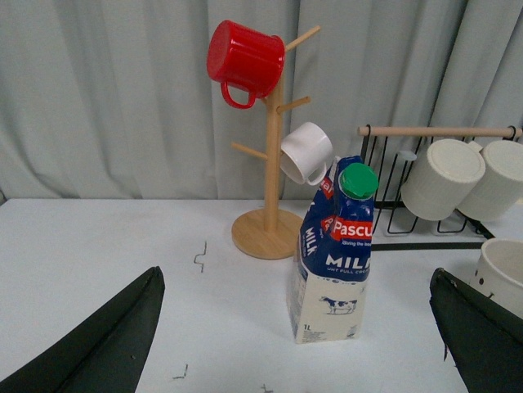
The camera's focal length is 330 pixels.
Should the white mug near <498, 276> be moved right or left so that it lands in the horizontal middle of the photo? left
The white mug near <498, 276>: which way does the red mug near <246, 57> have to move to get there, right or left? right
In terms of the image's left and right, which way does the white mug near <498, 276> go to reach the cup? left
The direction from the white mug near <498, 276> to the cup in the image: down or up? up
